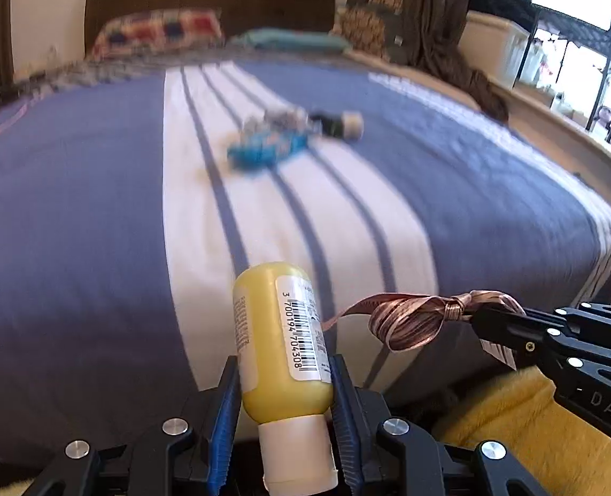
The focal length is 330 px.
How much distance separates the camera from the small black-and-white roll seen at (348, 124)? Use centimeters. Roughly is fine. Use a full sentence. Measured from the camera, the small black-and-white roll seen at (348, 124) is 38 centimeters away.
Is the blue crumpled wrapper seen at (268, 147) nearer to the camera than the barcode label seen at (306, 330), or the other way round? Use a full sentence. Between the barcode label seen at (306, 330) and the blue crumpled wrapper seen at (268, 147), the one closer to the camera is the barcode label.
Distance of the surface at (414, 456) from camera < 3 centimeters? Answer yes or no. No
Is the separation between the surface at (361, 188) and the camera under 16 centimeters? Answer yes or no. No
